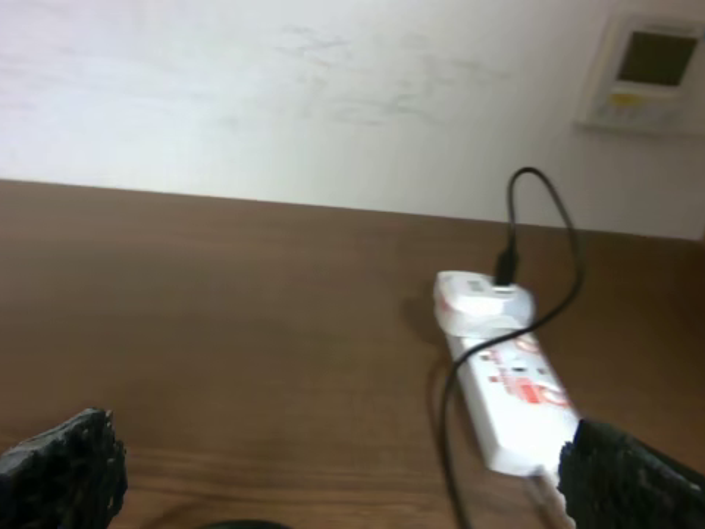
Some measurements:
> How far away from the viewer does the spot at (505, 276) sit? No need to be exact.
0.38 meters
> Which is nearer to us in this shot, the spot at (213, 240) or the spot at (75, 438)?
the spot at (75, 438)
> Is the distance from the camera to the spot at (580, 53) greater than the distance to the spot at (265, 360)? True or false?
true
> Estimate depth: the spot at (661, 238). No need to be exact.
0.68 meters
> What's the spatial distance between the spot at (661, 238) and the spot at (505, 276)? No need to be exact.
0.44 meters
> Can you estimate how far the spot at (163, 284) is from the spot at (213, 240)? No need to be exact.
0.10 meters
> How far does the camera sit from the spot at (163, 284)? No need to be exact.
0.43 meters
